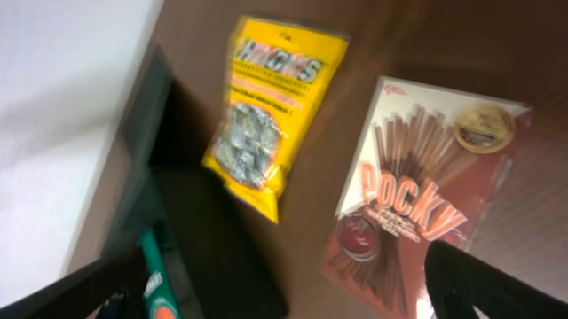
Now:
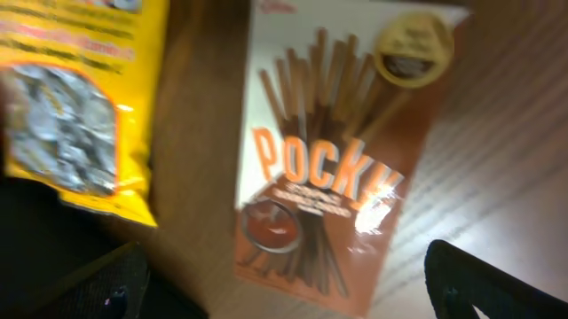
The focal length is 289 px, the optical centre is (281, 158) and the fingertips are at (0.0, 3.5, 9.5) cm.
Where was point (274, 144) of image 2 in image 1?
[374, 175]
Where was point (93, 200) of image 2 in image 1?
[245, 192]
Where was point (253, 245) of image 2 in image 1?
[341, 249]
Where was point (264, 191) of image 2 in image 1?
[359, 208]
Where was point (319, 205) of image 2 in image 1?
[396, 227]
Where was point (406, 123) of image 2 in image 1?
[473, 177]
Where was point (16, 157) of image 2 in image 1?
[216, 154]
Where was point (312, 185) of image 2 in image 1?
[395, 211]
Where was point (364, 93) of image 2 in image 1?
[443, 151]
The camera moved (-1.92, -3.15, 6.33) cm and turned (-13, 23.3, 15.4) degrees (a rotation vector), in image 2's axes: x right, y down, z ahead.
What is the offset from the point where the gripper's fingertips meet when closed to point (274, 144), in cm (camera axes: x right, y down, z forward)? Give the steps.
In image 1: (374, 175)
Lens distortion: small
Corrected for the turn = (374, 175) rotated by (13, -23.3, -15.4) degrees = (247, 100)
Disparity in y = 100 - 144 = -44 px
Pixels from centre = 100 - 158 = -58 px
Depth = (focal length · move down - pixels from centre · move ahead) / disparity = (289 · (-3.15) - (-58) · 6.33) / (-44) = (-910.35 - (-367.14)) / (-44) = -543.21 / (-44) = 12.3 cm
Right of the camera = (x - centre x) · depth / focal length = (274 - 281) · 12.3 / 289 = -0.3 cm
Down from the camera = (y - centre y) · depth / focal length = (144 - 158) · 12.3 / 289 = -0.6 cm
Offset = (right, down, depth) - fingertips = (-0.3, -0.6, 12.3) - (0.0, 3.5, 9.5) = (-0.3, -4.1, 2.8) cm
Between the fingers? no
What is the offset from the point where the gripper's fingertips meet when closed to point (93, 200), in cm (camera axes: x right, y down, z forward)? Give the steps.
In image 1: (245, 192)
Lens distortion: small
Corrected for the turn = (245, 192) rotated by (13, -23.3, -15.4) degrees = (116, 153)
Disparity in y = 153 - 200 = -47 px
Pixels from centre = 153 - 158 = -5 px
Depth = (focal length · move down - pixels from centre · move ahead) / disparity = (289 · (-3.15) - (-5) · 6.33) / (-47) = (-910.35 - (-31.65)) / (-47) = -878.7 / (-47) = 18.7 cm
Right of the camera ≈ -12.3 cm
Down from the camera ≈ 2.8 cm
Offset = (right, down, depth) - fingertips = (-12.3, 2.8, 18.7) - (0.0, 3.5, 9.5) = (-12.3, -0.7, 9.2) cm
Between the fingers? no
